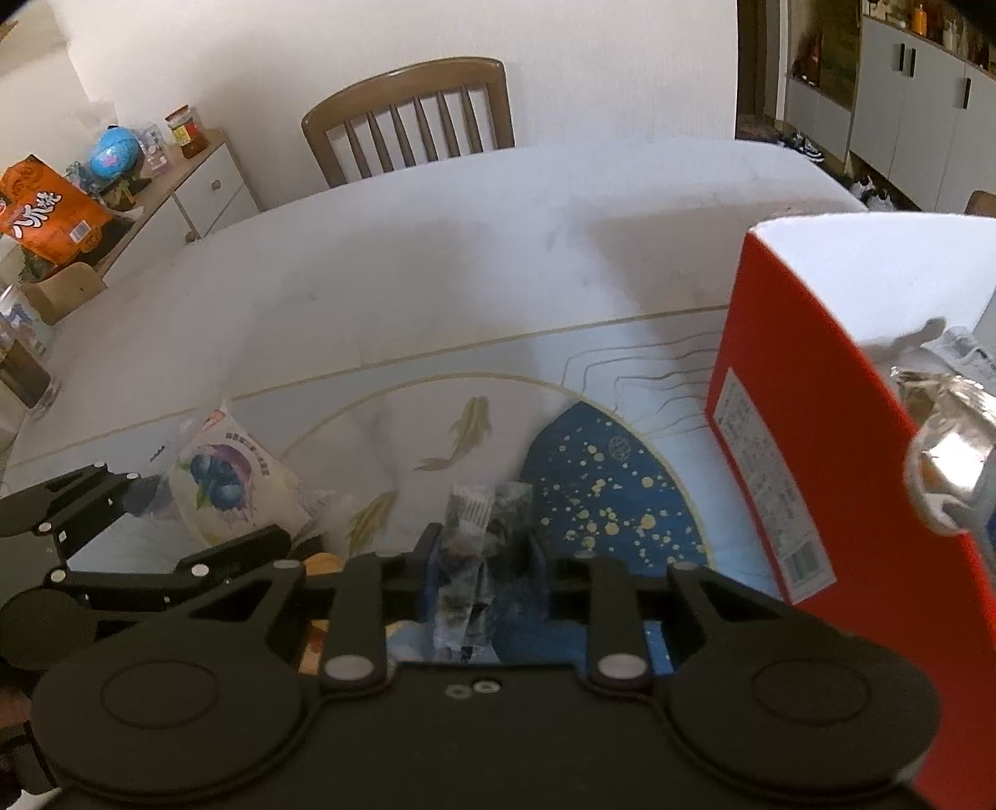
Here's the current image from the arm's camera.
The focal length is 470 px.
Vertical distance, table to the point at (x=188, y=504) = 6 cm
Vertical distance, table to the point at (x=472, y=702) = 14 cm
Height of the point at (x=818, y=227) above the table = 11 cm
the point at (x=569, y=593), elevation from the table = 10 cm
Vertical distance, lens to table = 20 cm
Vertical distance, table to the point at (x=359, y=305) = 0 cm
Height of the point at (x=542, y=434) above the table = 0 cm
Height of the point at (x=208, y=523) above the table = 6 cm
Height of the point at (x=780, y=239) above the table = 10 cm
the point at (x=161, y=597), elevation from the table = 8 cm
